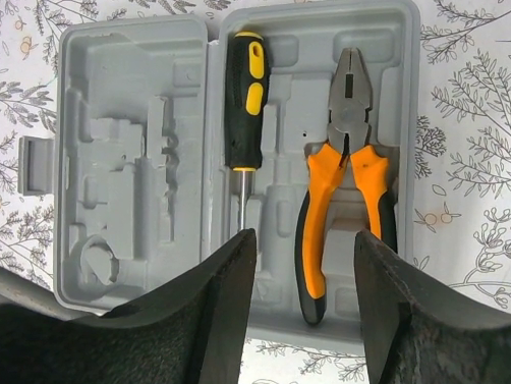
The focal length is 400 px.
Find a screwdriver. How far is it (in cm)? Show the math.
Pixel: (246, 68)
Edge pixels: (223, 129), (261, 132)
Size in the image = √((261 − 223)² + (132 − 129)²) = 38 px
Actual size ≈ 2.3 cm
Depth = focal length × actual size / size in the image = 400 × 2.3 / 38 = 24.2 cm
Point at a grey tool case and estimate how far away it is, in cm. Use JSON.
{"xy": [131, 167], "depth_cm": 27.1}
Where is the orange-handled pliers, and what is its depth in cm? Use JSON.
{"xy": [350, 91], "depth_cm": 22.2}
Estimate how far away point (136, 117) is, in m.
0.28
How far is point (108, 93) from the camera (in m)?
0.29
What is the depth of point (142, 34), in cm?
26.6
